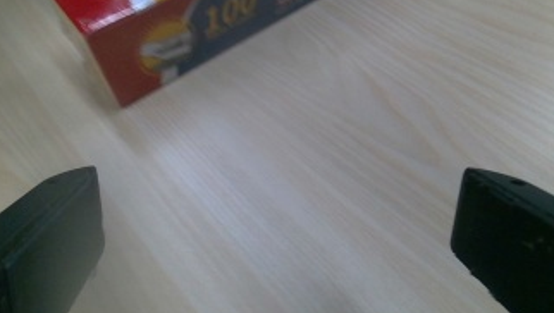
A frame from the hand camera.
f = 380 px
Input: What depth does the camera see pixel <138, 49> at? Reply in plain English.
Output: 17.7 centimeters.
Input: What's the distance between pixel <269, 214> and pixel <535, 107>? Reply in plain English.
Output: 15.3 centimeters
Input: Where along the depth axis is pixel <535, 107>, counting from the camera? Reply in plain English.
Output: Approximately 20.9 centimeters.
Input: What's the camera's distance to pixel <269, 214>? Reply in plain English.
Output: Depth: 17.2 centimeters.
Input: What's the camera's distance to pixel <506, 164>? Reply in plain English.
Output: Maybe 19.1 centimeters.
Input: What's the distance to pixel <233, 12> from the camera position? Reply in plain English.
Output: Pixel <233, 12> sits about 20.5 centimeters away.
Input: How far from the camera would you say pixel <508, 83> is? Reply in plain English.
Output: It's about 21.7 centimeters away.
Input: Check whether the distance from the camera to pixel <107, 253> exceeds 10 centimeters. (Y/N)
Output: Y
